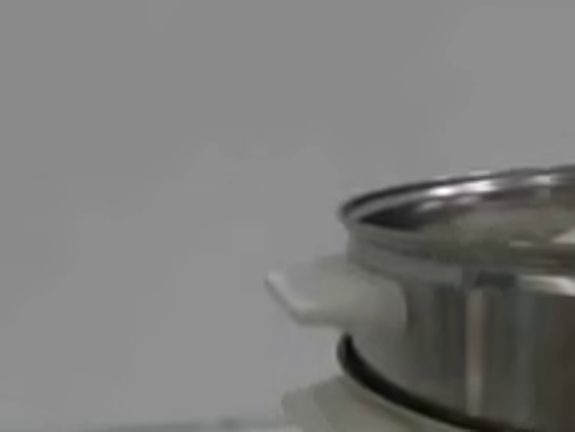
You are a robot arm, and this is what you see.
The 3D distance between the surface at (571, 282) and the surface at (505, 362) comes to 3.7 cm.
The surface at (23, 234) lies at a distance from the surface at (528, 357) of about 49.3 cm.
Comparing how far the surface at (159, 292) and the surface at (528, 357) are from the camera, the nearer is the surface at (528, 357).
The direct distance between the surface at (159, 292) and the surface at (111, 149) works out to 12.8 cm.
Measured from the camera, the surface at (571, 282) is 29.6 cm away.
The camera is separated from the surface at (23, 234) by 68.6 cm.
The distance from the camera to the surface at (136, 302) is 70.6 cm.
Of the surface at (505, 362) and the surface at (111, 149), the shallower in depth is the surface at (505, 362).
